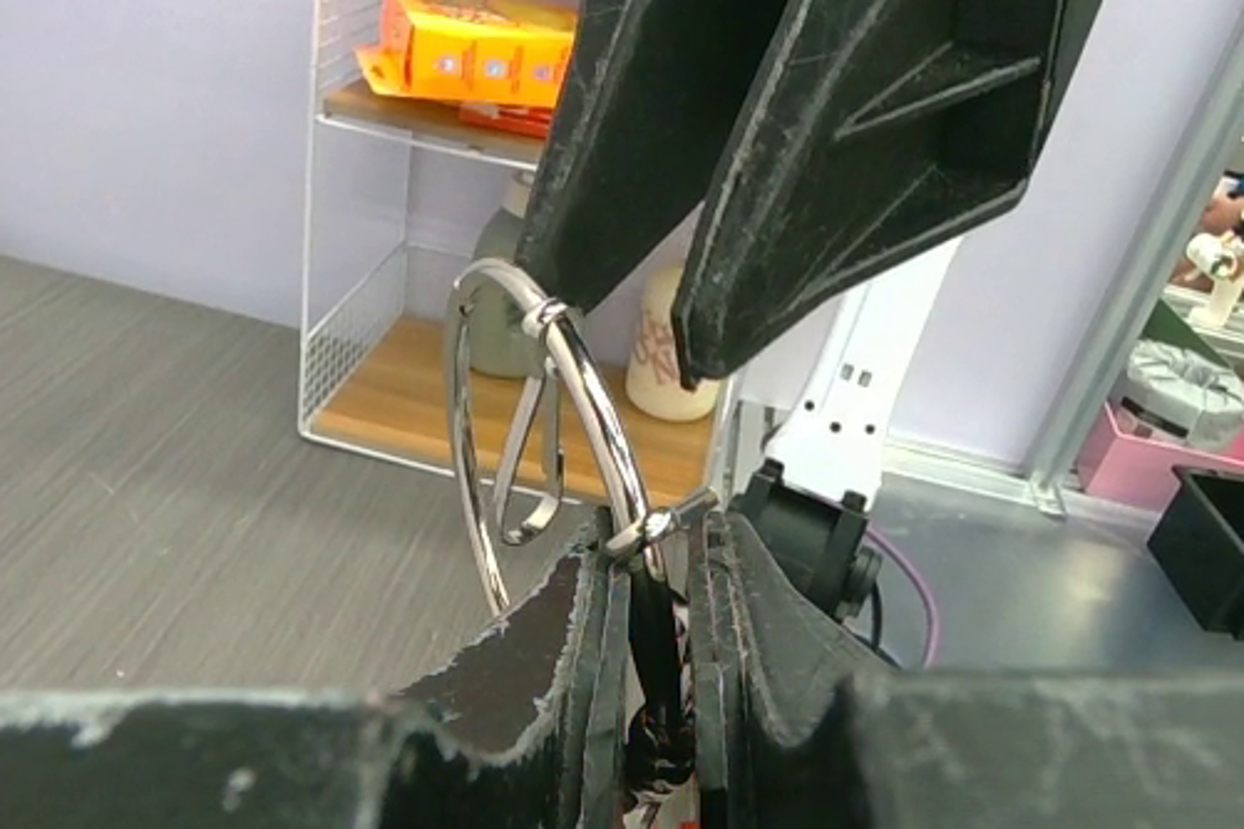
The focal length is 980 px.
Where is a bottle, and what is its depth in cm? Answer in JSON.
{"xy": [654, 388], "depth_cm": 79.3}
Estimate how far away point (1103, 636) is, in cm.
71.0
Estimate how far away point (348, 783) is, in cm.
3.2
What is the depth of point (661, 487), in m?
0.731
